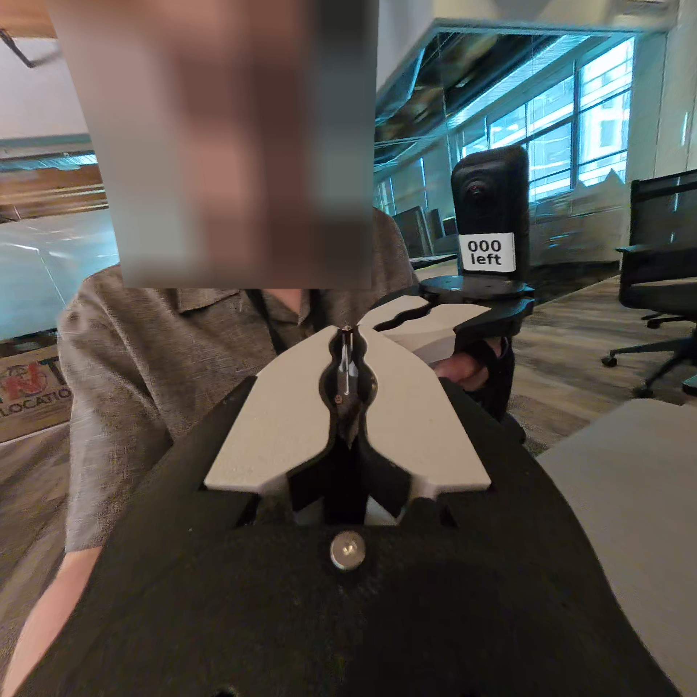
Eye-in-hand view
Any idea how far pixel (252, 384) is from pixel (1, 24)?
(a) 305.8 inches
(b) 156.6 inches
(b) 156.6 inches

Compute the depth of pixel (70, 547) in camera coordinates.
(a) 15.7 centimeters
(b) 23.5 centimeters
(b) 23.5 centimeters

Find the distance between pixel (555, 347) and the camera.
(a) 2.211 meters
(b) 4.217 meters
(a) 2.211 meters

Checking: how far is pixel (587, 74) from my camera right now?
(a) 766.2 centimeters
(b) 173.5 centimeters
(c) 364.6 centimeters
(c) 364.6 centimeters

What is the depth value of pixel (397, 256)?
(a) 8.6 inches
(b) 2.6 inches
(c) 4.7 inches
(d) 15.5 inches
(d) 15.5 inches

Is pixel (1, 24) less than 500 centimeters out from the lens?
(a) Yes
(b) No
(a) Yes

